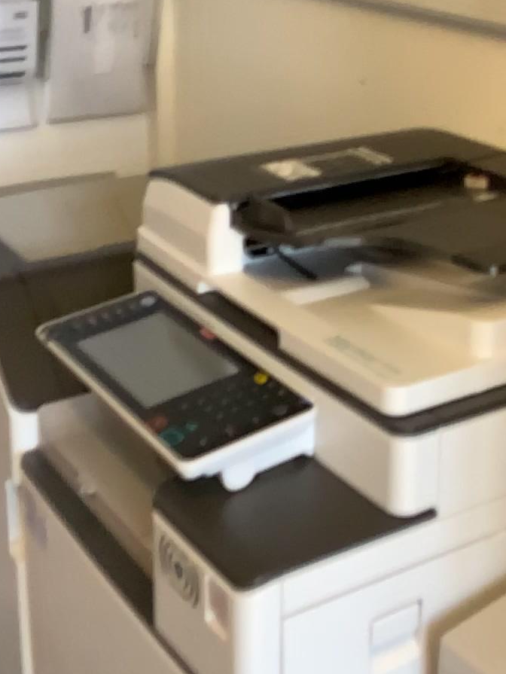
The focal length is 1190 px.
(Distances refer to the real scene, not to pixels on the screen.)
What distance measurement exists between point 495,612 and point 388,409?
0.22 metres

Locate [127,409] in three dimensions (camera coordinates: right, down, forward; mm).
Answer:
(-159, 91, 1555)

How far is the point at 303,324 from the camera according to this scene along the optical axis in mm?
1271

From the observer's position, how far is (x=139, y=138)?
256 cm

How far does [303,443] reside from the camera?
1221 millimetres

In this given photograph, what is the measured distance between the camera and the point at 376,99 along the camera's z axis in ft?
6.41

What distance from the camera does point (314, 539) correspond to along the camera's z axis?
1112mm

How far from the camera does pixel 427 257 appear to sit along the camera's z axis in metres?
1.30

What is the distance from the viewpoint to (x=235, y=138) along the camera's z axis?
2.38 metres

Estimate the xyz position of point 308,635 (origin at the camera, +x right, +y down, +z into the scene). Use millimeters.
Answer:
(52, 270, 1126)

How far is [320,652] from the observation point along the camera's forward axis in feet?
3.74

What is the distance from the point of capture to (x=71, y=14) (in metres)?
2.34

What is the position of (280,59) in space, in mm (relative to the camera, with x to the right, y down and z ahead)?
(50, -512, 2168)
